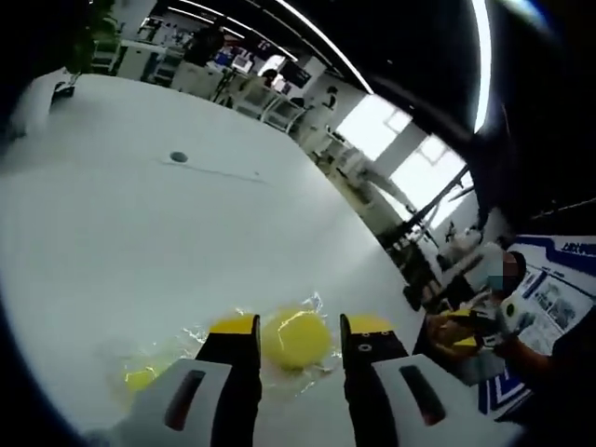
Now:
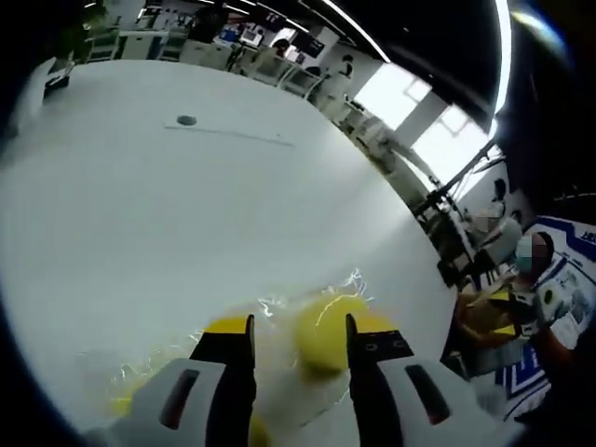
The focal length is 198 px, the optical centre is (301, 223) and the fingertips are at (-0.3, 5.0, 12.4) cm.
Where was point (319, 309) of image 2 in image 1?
[279, 323]
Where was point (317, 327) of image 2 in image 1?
[281, 338]
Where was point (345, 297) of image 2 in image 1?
[306, 313]
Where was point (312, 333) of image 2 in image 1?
[279, 344]
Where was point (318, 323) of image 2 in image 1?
[279, 335]
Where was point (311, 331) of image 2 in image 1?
[278, 341]
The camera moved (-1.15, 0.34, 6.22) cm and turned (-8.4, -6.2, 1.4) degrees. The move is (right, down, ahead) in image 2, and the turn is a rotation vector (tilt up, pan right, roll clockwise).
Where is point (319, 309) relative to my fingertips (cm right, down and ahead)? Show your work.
In image 1: (279, 323)
Lens distortion: too large to triangulate
Depth by eye: about 15.7 cm
Right of the camera: about 1.6 cm
Down from the camera: about 7.4 cm
From the fingertips = (right, down, depth) - fingertips = (1.6, 7.4, 15.7) - (-0.3, 5.0, 12.4) = (1.9, 2.4, 3.3) cm
Between the fingers? no
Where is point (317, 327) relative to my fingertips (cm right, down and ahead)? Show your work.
In image 1: (281, 338)
Lens distortion: too large to triangulate
Depth by eye: about 14.4 cm
Right of the camera: about 1.3 cm
Down from the camera: about 8.4 cm
From the fingertips = (right, down, depth) - fingertips = (1.3, 8.4, 14.4) - (-0.3, 5.0, 12.4) = (1.6, 3.4, 2.0) cm
Between the fingers? no
